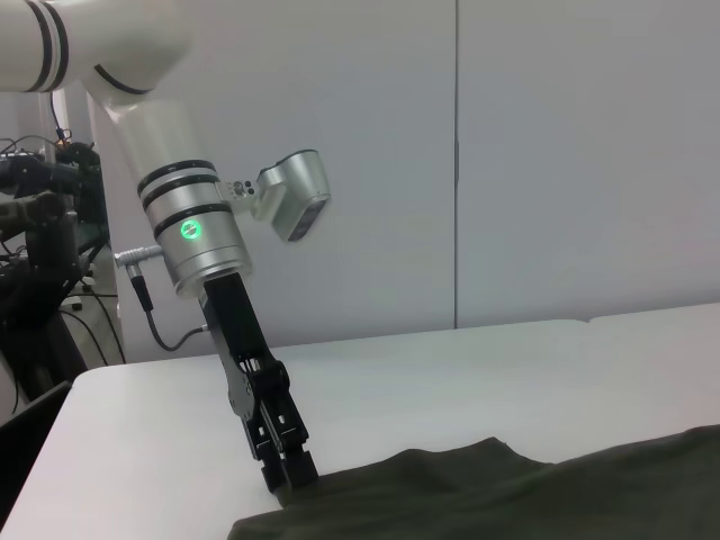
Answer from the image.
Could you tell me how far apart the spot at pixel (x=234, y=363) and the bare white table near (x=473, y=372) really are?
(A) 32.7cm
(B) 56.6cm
A

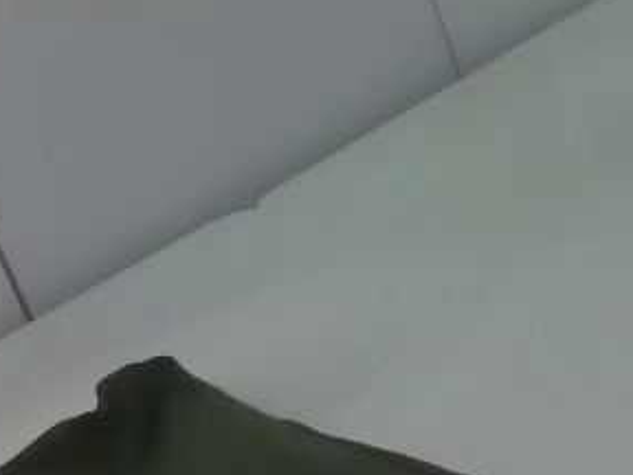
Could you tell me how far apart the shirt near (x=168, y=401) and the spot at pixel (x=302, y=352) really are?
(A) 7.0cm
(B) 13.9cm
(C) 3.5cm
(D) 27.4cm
A

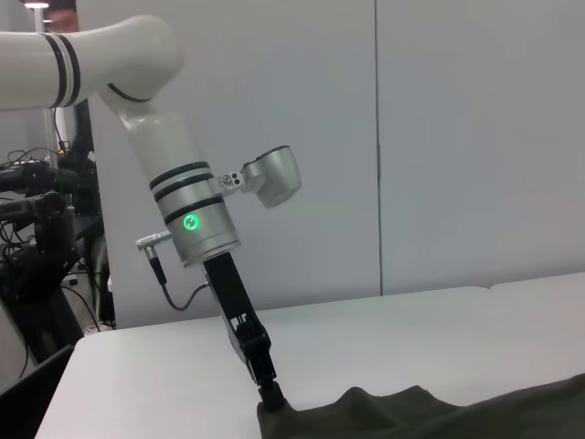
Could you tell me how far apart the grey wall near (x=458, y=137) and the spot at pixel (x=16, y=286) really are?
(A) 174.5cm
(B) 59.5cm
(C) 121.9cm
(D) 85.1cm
C

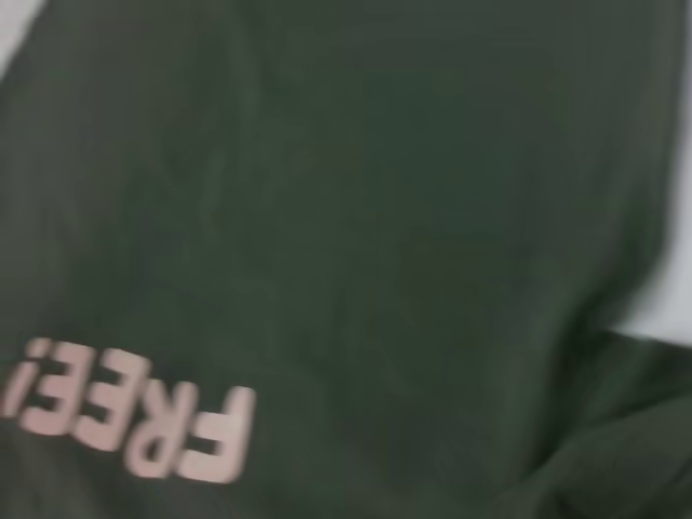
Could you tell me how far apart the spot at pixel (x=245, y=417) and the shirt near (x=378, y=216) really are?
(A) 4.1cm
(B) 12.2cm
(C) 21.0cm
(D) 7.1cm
B

